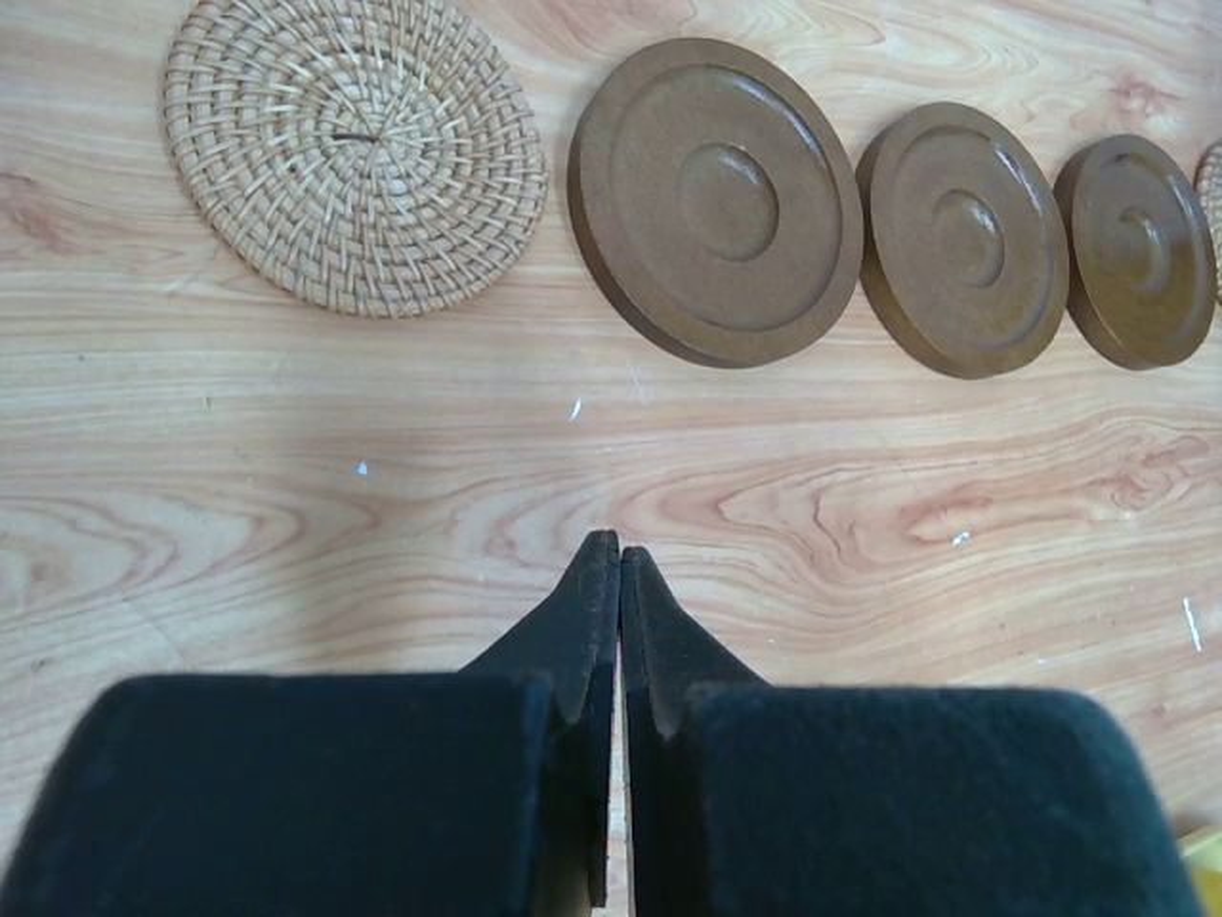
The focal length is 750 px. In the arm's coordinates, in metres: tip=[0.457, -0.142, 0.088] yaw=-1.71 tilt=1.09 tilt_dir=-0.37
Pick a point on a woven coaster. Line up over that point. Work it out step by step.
Woven coaster: at (354, 138)
Going straight down, the gripper lands at: (518, 566)
Gap right in the image ≈ -0.056 m
Gap up in the image ≈ 0.113 m
Image right, in the arm's axes = (cos(yaw), sin(yaw)) = (cos(-1.71), sin(-1.71)) = (-0.139, -0.990)
Image up, in the arm's axes = (-sin(yaw), cos(yaw)) = (0.990, -0.139)
Move = gap right × image right + gap up × image up = -0.056 × (-0.139, -0.990) + 0.113 × (0.990, -0.139) = (0.120, 0.040) m
New position = tip + move = (0.457, -0.142) + (0.120, 0.040) = (0.577, -0.102) m
Length of the move = √(0.120² + 0.040²) = 0.126 m
Lined up before moving (within 0.02 m)? 0.126 ≥ 0.02, so no
